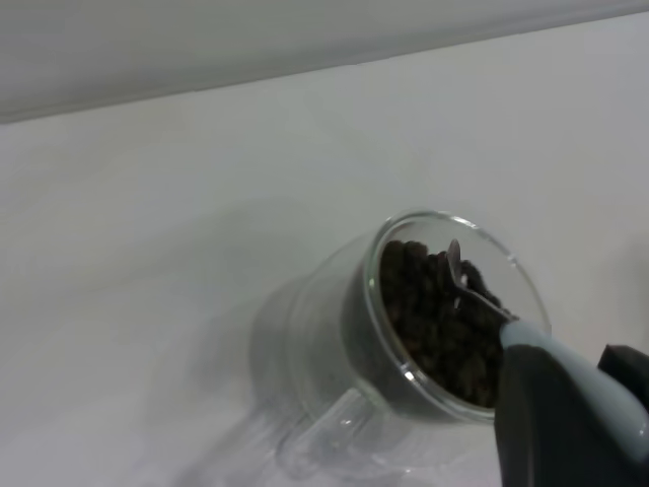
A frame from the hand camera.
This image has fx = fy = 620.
[request] Compared with the spot at pixel x=557, y=74, is the spot at pixel x=583, y=334 farther from the camera? (yes/no)
[reply] no
[request] Depth reading at the spot at pixel x=397, y=88, in millimeters? Digits only.
[reply] 412
[request] between the spot at pixel x=19, y=372 and the spot at pixel x=510, y=275 which is further from camera
[reply] spot at pixel x=510, y=275
[request] Estimate how far from the lens the spot at pixel x=106, y=364 is. Report lengths in millimeters. Digits only.
[reply] 239
[request] How far is the spot at pixel x=106, y=364 located from the spot at pixel x=557, y=74, in millimeters? Digits only.
[reply] 449
[request] I'm wondering how far the spot at pixel x=510, y=275 is from the spot at pixel x=245, y=249. Report lengths in millimeters. Digits only.
[reply] 173
